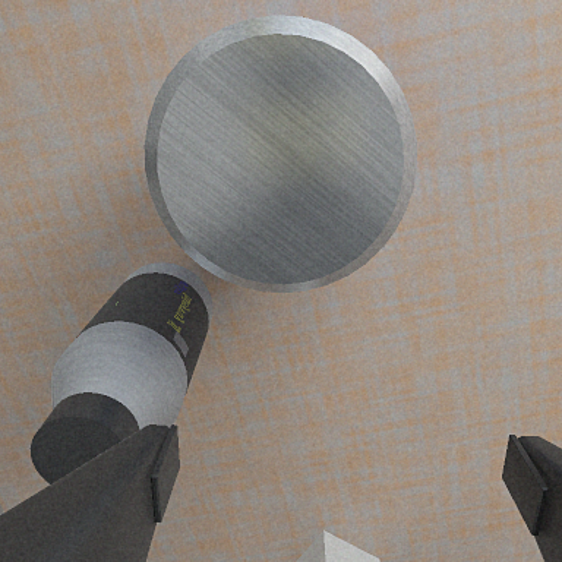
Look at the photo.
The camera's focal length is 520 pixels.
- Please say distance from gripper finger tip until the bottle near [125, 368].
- About 9.0cm.
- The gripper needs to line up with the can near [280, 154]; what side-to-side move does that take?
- Left 1.4cm.
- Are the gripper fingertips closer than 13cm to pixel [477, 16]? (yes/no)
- No.
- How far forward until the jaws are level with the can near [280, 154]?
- About 2.5cm.
